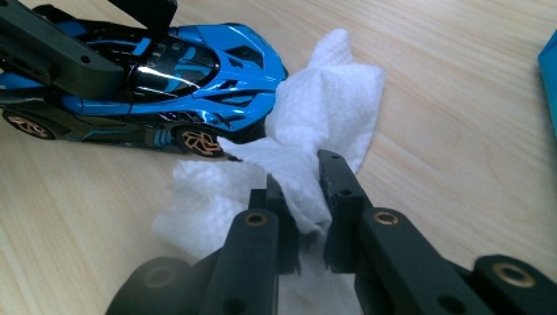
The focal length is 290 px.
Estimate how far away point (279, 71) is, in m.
0.13
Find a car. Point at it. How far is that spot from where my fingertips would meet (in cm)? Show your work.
Where the fingertips would meet: at (300, 173), depth ≈ 11.2 cm
Car: at (205, 71), depth ≈ 12.8 cm
Ahead = object depth - fingertip depth = 12.8 - 11.2 = 1.6 cm
Right of the fingertips ≈ -4.1 cm
Down from the fingertips ≈ -4.5 cm
Straight-line distance = sqrt(ahead^2 + right^2 + down^2) = sqrt(1.6^2 + (-4.1)^2 + (-4.5)^2) = 6.3 cm
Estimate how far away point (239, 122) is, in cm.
11.8
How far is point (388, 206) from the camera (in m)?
0.11
